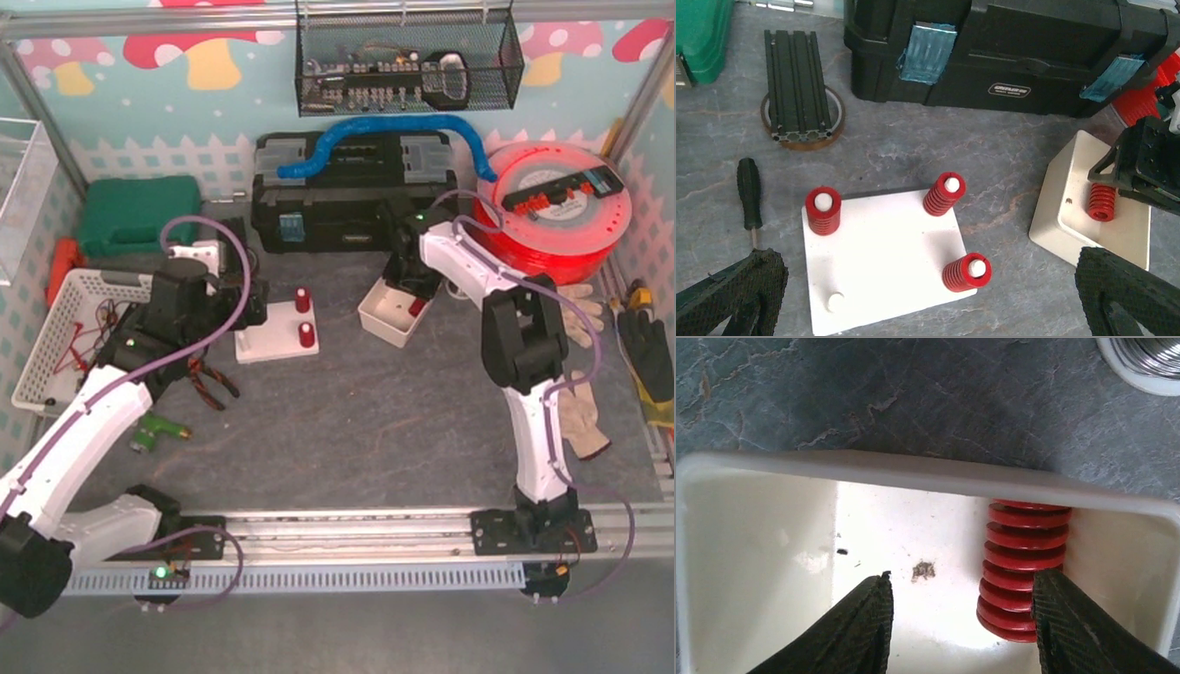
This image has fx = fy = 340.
Input: How far from the camera would you say the large red spring at <1022, 569> is? Use a full sentence.
Output: The large red spring at <1022, 569> appears at a camera distance of 11.8 cm.
Input: How much more must the gripper move forward for its fingers to be level with the cream tray at <754, 554>? Use a full sentence.
Output: The axial distance from the jaws to the cream tray at <754, 554> is 0.6 cm.
Input: What's the sideways correction so the jaws line up with the cream tray at <754, 554>? Use a full sentence.
Output: Relative to the jaws, the side-to-side position of the cream tray at <754, 554> is 5.6 cm to the left.
Input: Follow the gripper's pointing line: does it get within 1 cm of the large red spring at <1022, 569>?
Output: No.
Input: gripper cam: up or down to line up with the cream tray at <754, 554>? Use a full sentence.
Output: Per the wrist feed, pointing the jaws at the cream tray at <754, 554> needs a move up.
